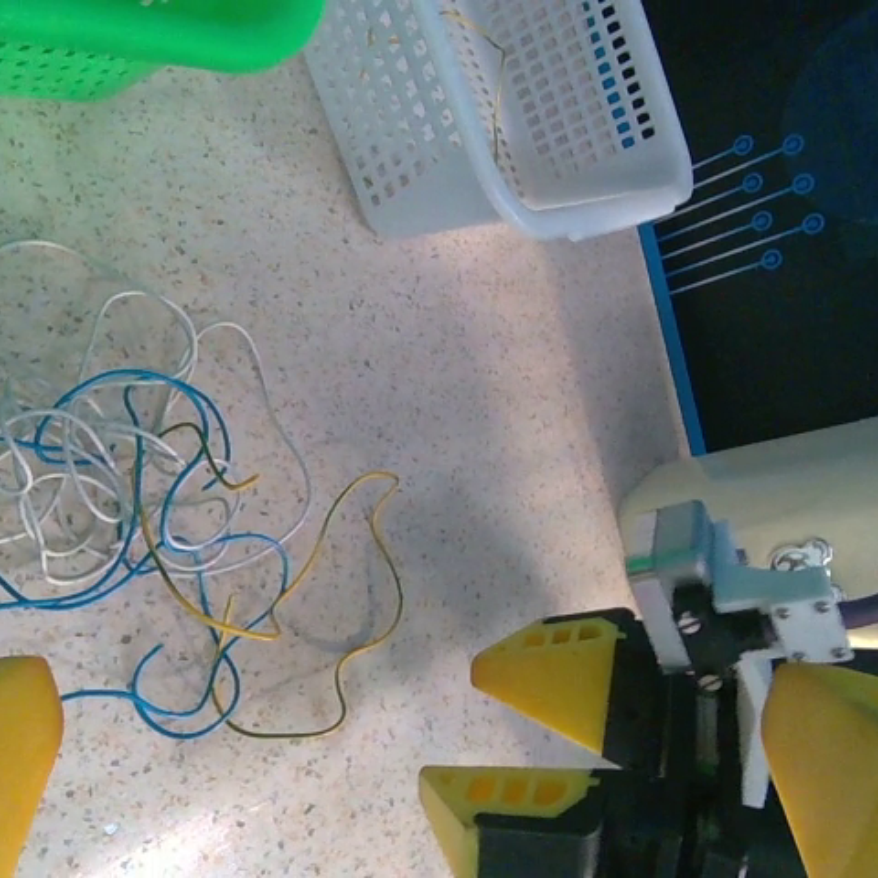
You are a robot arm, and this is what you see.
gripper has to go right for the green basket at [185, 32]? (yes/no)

No

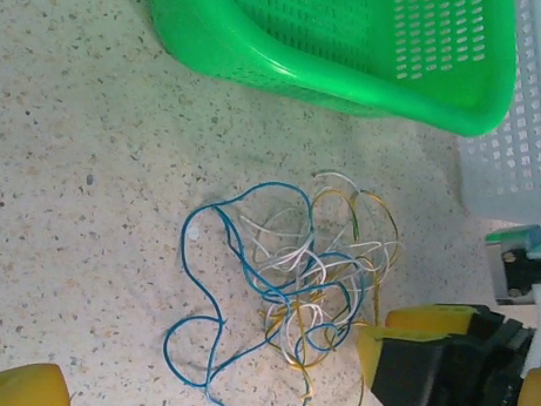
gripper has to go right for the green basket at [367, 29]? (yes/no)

Yes

